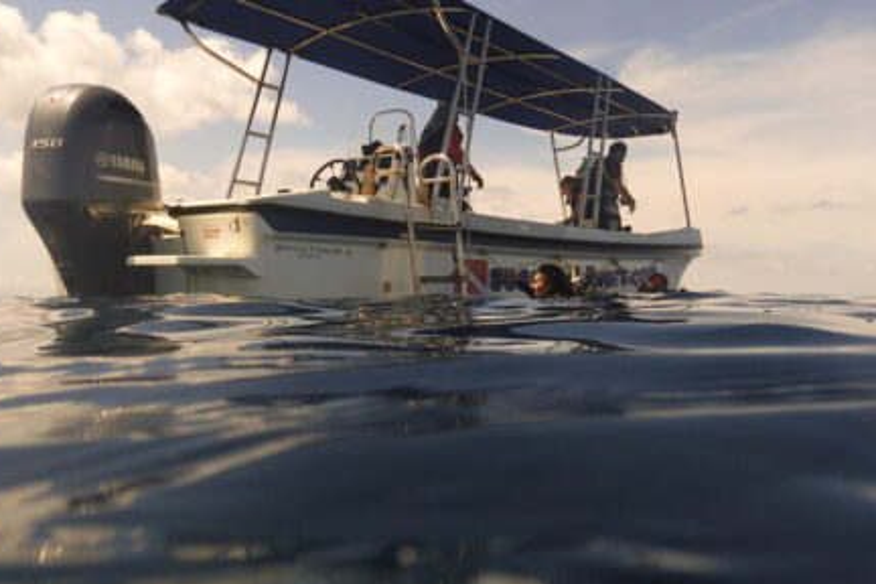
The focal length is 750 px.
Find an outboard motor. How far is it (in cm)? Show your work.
Position in the image: (90, 187)
Opposite edges: (78, 86), (106, 295)
Span in pixels = √((106 - 78)² + (295 - 86)²) = 211 px
Real span ≈ 115.5 cm
Distance from the camera = focal length · real span / span in pixels = 750 · 115.5 / 211 = 410.5 cm
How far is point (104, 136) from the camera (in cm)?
411.1
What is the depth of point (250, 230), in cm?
425.4
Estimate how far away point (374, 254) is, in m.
4.787
